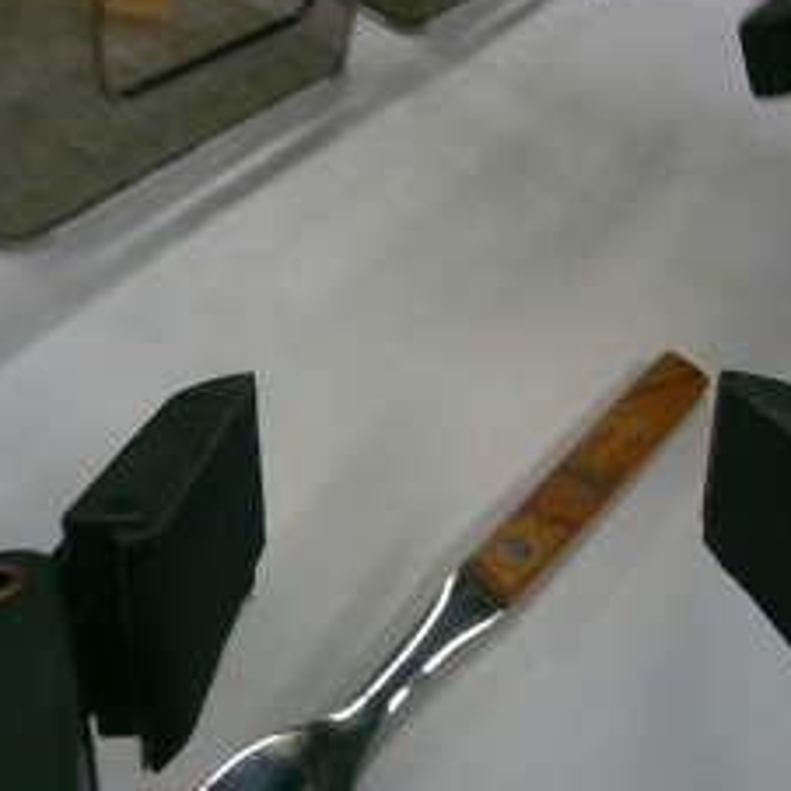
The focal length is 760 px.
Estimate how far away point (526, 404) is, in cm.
20.5
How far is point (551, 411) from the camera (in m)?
0.21
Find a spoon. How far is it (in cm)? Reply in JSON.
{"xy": [309, 754], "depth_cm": 13.7}
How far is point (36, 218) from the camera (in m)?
0.19
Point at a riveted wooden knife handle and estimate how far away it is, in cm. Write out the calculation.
Position in the image: (565, 502)
Opposite edges: (564, 455), (608, 496)
Apparent span = sqrt((608 - 564)**2 + (496 - 455)**2) = 60 px
Physical span ~ 1.4 cm
Distance = focal length * physical span / apparent span = 760 * 1.4 / 60 = 17.7 cm
